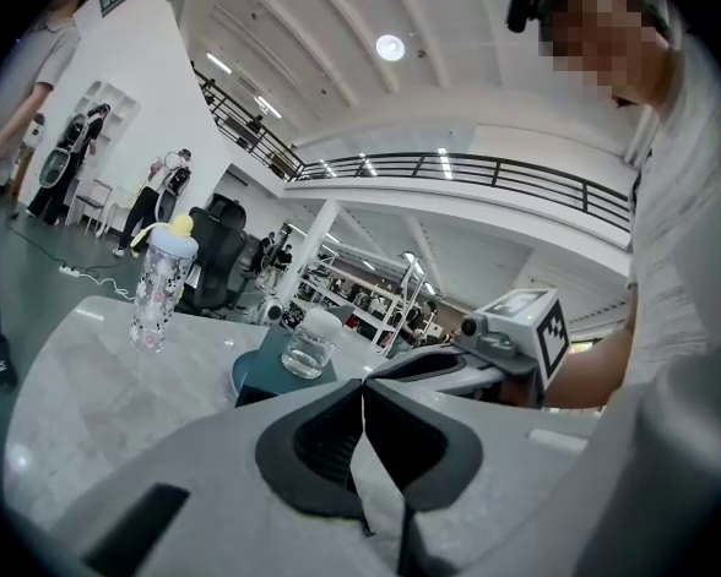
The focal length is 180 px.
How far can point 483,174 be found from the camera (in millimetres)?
2174

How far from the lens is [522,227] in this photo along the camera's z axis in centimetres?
158.4

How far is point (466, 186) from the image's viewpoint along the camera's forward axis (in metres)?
2.025

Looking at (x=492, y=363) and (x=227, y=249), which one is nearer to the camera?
(x=492, y=363)

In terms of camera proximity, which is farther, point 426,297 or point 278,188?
point 426,297

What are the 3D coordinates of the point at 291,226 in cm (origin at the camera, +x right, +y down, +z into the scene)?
(-211.8, -192.0, 532.5)

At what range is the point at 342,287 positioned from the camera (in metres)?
3.667

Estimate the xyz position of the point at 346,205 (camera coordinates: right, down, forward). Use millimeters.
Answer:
(-273, -1612, 3392)

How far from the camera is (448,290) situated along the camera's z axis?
5156mm

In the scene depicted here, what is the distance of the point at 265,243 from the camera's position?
4.942 m

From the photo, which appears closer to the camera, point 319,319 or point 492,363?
point 492,363

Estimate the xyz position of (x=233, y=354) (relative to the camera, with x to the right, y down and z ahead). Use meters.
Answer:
(-0.298, 0.155, 0.372)

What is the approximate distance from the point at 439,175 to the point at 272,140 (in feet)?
15.003

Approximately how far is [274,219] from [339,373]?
5817 mm

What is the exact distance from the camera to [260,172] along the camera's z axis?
3.989m

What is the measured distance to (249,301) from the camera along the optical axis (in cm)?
278.3

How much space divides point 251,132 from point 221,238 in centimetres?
470.3

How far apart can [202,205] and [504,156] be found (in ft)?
16.097

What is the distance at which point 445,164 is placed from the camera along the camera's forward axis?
256.6cm

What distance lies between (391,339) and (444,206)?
205.8cm

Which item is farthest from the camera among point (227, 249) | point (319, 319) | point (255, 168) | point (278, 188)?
point (278, 188)

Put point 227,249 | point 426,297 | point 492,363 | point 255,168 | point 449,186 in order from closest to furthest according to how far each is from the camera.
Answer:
point 492,363 → point 227,249 → point 449,186 → point 255,168 → point 426,297

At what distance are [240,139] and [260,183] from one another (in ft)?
4.035
